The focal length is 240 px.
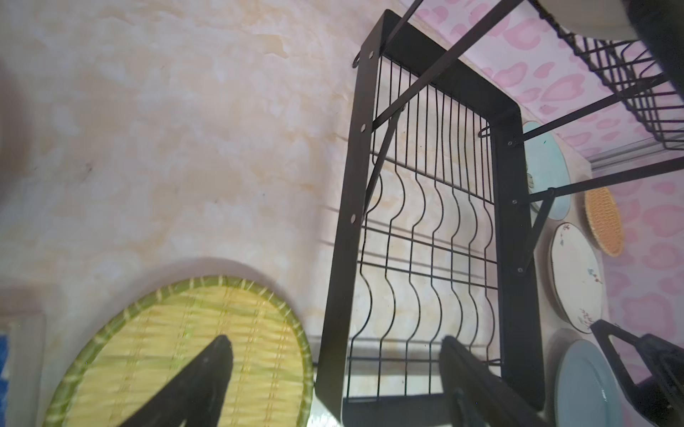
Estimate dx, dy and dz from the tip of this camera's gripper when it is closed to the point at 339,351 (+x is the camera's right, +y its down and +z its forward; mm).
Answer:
(6, 56, 104)

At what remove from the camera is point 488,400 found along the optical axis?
66mm

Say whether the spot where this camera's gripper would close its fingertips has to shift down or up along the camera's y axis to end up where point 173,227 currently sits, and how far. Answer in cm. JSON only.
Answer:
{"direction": "up", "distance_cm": 3.9}

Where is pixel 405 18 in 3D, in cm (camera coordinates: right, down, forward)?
(7.3, -18.3, 24.0)

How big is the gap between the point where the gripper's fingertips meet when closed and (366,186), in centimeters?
15.3

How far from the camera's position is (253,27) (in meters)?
0.287

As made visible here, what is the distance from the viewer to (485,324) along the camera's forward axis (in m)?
0.362

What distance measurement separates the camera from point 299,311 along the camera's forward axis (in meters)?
0.250

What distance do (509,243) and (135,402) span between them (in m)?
0.459

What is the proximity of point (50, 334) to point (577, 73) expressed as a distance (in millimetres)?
860

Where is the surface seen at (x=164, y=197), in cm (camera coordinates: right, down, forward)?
(-15.2, -1.4, 21.6)

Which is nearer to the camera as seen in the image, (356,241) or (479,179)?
(356,241)

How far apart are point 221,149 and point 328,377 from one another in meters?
0.225

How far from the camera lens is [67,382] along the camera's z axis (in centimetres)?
15.8

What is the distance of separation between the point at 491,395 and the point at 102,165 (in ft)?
0.940

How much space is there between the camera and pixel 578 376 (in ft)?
1.403

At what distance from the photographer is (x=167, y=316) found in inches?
7.48

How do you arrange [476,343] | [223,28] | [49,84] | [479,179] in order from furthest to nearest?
[479,179] → [476,343] → [223,28] → [49,84]

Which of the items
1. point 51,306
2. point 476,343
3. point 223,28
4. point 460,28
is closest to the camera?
point 51,306

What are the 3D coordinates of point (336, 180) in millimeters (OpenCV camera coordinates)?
(5, -38, 296)

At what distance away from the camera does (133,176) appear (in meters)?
0.209

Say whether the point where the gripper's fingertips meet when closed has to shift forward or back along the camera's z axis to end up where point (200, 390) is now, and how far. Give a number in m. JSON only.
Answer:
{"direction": "back", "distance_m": 0.020}

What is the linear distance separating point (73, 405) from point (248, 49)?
0.330m

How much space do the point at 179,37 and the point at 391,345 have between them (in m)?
0.395

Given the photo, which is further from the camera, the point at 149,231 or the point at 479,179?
the point at 479,179

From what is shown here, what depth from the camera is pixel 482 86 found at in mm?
368

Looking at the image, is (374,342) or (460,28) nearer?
(374,342)
